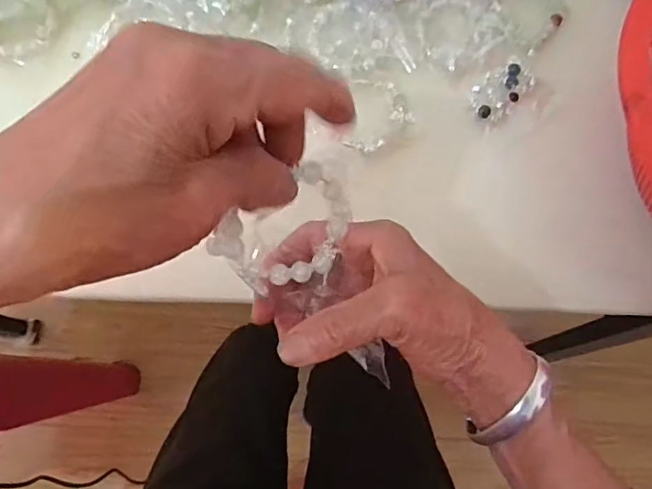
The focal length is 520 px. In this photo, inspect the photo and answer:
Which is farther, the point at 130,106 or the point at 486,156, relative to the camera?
the point at 486,156

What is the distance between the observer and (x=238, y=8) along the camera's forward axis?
39.4 centimetres

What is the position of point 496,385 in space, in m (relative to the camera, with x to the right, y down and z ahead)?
(0.083, 0.068, 0.253)

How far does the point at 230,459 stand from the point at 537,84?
463mm

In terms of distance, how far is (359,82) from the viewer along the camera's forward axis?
1.259 ft

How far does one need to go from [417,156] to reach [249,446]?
0.373 metres

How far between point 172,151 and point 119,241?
30mm

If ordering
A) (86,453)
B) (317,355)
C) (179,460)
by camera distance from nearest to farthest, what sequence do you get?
(317,355)
(179,460)
(86,453)

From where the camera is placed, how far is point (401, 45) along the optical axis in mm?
392

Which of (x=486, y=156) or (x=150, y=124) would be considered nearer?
(x=150, y=124)

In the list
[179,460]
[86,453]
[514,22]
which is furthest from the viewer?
[86,453]

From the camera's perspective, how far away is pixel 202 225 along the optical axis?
0.552 feet

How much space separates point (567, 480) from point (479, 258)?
0.151m

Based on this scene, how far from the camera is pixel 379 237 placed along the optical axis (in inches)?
10.18

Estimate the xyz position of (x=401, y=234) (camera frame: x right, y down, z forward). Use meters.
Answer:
(0.038, -0.005, 0.263)

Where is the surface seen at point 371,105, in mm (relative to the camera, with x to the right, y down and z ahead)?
(33, -101, 380)

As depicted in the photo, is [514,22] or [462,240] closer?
[462,240]

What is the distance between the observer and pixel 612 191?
0.366 m

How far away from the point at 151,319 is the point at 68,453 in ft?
0.962

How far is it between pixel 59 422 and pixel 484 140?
99.7cm

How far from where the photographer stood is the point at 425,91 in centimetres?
38.6

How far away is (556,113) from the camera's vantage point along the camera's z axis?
0.383 m

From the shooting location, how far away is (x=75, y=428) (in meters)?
1.031
